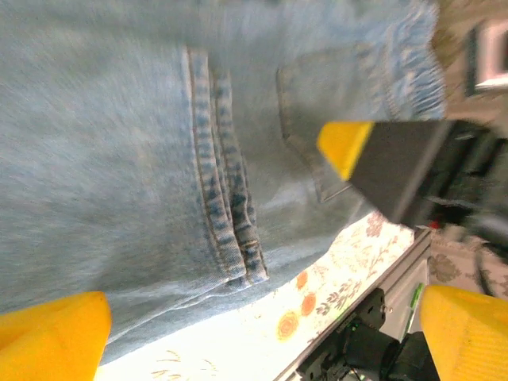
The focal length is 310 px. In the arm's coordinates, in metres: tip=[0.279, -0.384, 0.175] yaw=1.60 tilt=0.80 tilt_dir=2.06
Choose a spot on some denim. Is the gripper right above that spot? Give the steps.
Denim: pixel (141, 107)
Spot straight below the gripper: (116, 228)
Gap right in the image ≈ 0.021 m
Gap up in the image ≈ 0.075 m
Image right, in the arm's axes = (cos(yaw), sin(yaw)) = (cos(1.60), sin(1.60)) = (-0.029, 1.000)
Image up, in the arm's axes = (-sin(yaw), cos(yaw)) = (-1.000, -0.029)
Move = gap right × image right + gap up × image up = 0.021 × (-0.029, 1.000) + 0.075 × (-1.000, -0.029) = (-0.076, 0.019) m
New position = tip + move = (0.279, -0.384) + (-0.076, 0.019) = (0.203, -0.365) m
Distance to move = √((-0.076)² + 0.019²) = 0.078 m
Lined up (within 0.02 m)? 0.078 ≥ 0.02, so no
